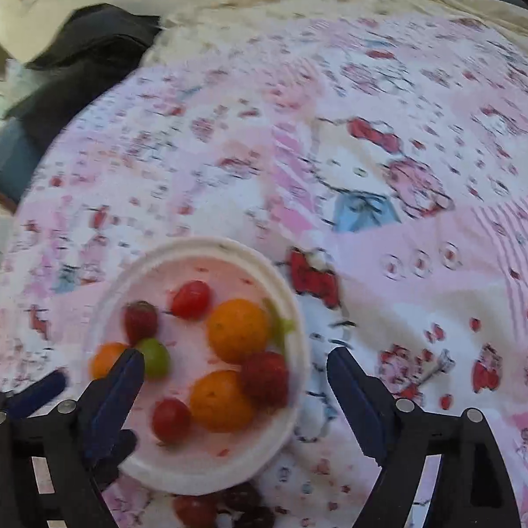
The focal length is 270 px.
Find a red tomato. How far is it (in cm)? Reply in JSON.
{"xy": [191, 301], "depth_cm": 20.3}
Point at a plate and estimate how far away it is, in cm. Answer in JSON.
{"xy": [210, 461], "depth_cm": 15.4}
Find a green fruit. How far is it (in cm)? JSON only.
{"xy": [157, 360], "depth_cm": 19.0}
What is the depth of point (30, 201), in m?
0.346
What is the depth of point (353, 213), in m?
0.181
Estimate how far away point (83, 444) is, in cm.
5.7
